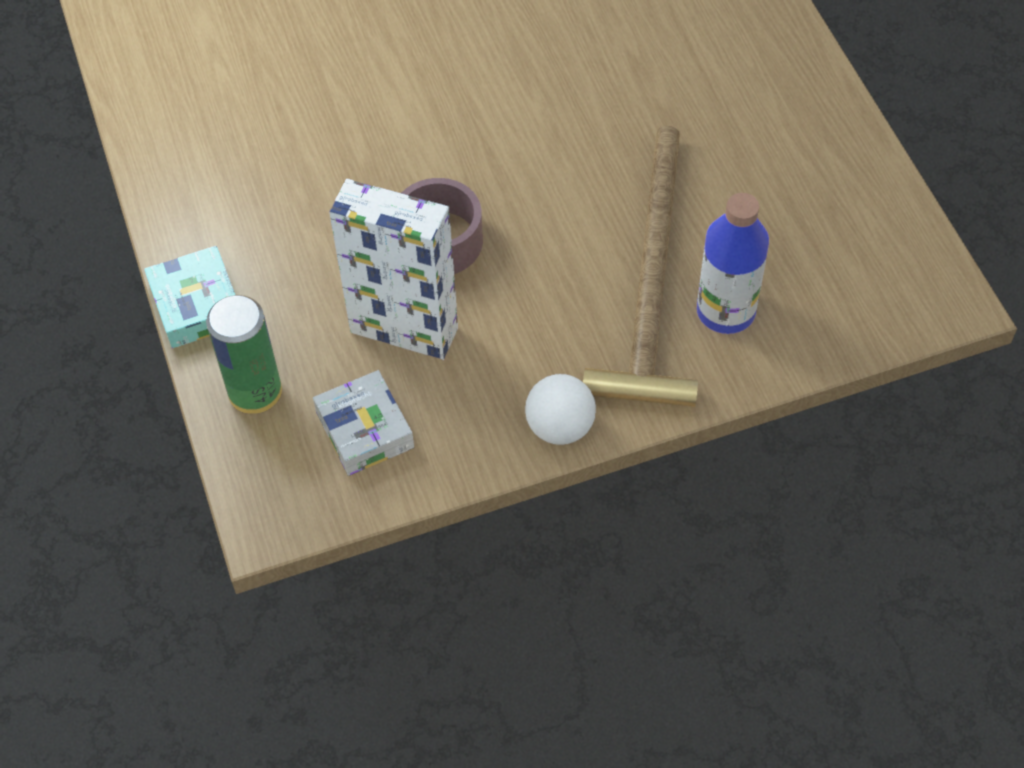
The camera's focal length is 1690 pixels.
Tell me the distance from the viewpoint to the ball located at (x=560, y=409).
It's about 1.6m away.
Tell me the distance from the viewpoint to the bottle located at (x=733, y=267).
It's about 1.6m away.
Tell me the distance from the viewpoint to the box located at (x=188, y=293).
It's about 1.7m away.
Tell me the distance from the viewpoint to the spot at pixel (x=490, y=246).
It's about 1.7m away.
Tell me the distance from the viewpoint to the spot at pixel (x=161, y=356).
It's about 2.6m away.
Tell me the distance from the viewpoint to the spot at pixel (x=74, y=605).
It's about 2.4m away.
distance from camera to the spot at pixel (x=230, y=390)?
Estimated at 1.6m.
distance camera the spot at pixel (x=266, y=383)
Approximately 1.6m.
